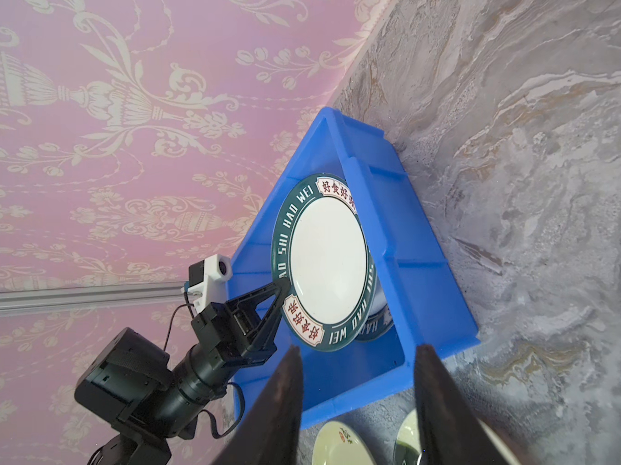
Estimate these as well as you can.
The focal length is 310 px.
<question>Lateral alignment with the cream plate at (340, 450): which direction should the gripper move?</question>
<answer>left</answer>
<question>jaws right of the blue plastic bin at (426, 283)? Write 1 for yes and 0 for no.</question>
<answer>0</answer>
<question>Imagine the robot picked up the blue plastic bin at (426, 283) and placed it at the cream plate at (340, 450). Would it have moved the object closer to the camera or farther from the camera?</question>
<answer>farther</answer>
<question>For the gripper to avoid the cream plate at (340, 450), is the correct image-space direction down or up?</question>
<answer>up</answer>
